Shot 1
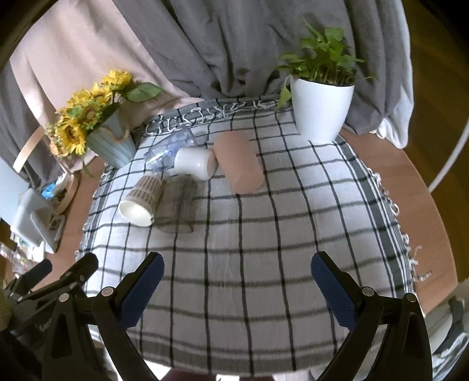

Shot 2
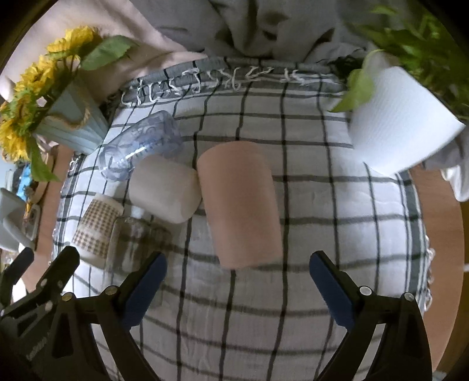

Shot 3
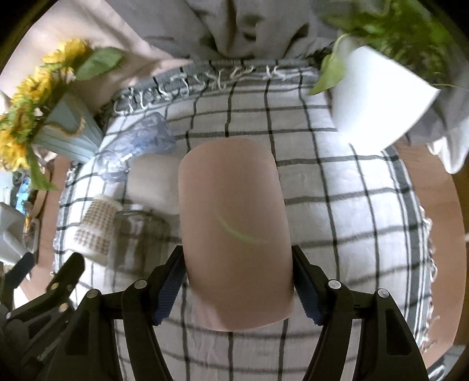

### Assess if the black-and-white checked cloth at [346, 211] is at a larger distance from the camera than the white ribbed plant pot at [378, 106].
Yep

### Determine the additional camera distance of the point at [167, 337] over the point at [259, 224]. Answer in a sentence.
The point at [167, 337] is more remote from the camera than the point at [259, 224] by 3.2 in.

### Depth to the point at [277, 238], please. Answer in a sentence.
The distance from the camera to the point at [277, 238] is 3.6 in.

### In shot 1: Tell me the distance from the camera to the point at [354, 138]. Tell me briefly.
The depth of the point at [354, 138] is 15.2 in.

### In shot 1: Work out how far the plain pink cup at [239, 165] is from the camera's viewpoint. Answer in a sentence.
The range from the camera to the plain pink cup at [239, 165] is 12.0 in.

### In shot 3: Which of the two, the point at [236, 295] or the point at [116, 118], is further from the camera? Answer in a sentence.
Of the two, the point at [236, 295] and the point at [116, 118], the farther is the point at [116, 118].

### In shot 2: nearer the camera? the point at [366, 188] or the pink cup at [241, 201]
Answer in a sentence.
Of the point at [366, 188] and the pink cup at [241, 201], the lower depth value goes to the pink cup at [241, 201].

